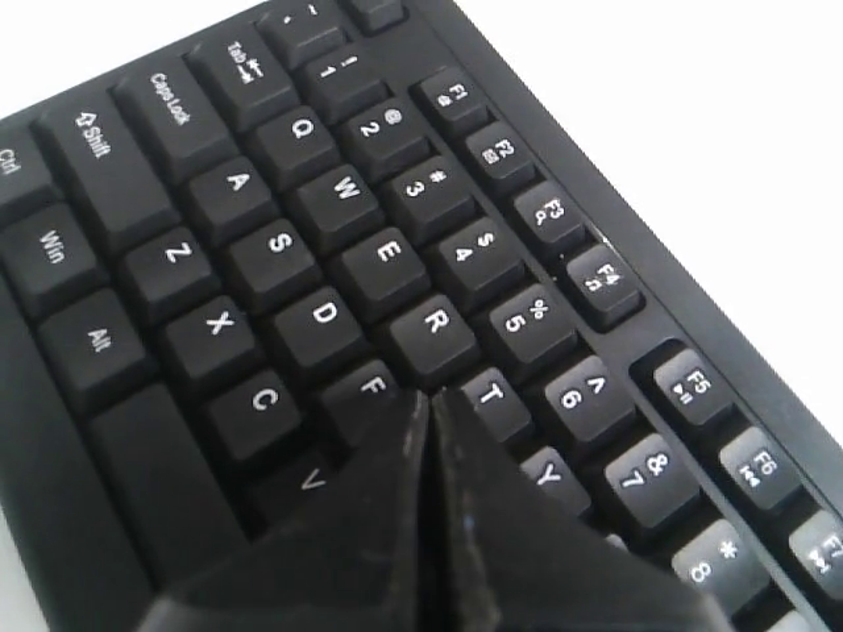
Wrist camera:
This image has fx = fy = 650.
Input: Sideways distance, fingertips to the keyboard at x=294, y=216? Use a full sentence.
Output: The side-to-side move that centers the gripper on the keyboard is 2.9 cm left.
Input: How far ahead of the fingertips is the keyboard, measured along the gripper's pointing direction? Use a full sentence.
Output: Projected onto the approach axis, the distance from the fingertips to the keyboard comes to 4.1 cm.
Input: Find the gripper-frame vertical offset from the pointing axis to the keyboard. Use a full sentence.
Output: Aligning the fingers with the keyboard, as seen in the wrist camera, takes a vertical move of 3.9 cm up.
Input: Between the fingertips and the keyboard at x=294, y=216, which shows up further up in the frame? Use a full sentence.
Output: In the frame, the keyboard at x=294, y=216 appears further up.
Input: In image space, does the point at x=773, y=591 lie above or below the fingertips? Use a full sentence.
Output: The point at x=773, y=591 appears below the fingertips in the camera image.
